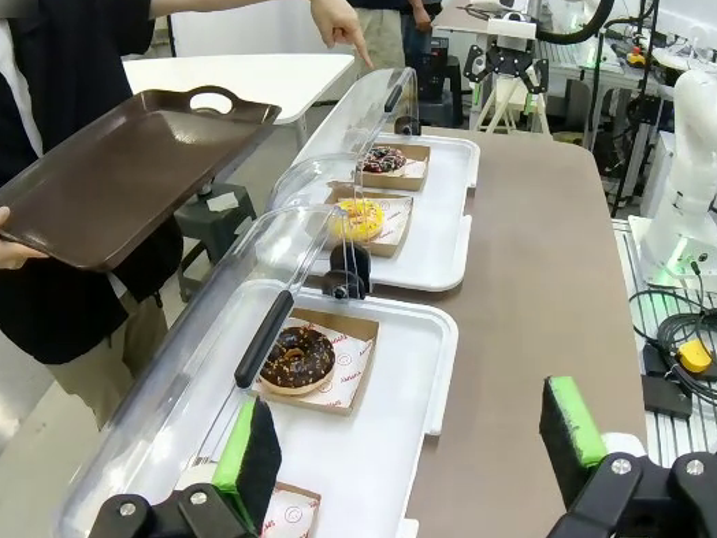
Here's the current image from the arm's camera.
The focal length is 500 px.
Input: i need the depth for the spot at pixel column 667, row 329
Output: The scene depth at the spot at pixel column 667, row 329 is 77.1 centimetres.
Input: What's the distance between the spot at pixel column 199, row 203 and the spot at pixel column 667, row 329?
Output: Straight-line distance, the spot at pixel column 199, row 203 to the spot at pixel column 667, row 329: 154.2 centimetres.
Input: Estimate the distance that separates the spot at pixel column 419, row 368 and the spot at pixel column 184, row 221.
Output: The actual distance between the spot at pixel column 419, row 368 and the spot at pixel column 184, row 221 is close to 134.1 centimetres.
Input: Can you tell how far the spot at pixel column 716, row 534 is from the camera?
Output: The picture puts the spot at pixel column 716, row 534 at a depth of 6.4 centimetres.
Input: how far the spot at pixel column 528, row 200 from the spot at pixel column 716, row 534
Output: Measured point to point, the spot at pixel column 528, row 200 and the spot at pixel column 716, row 534 are 83.9 centimetres apart.
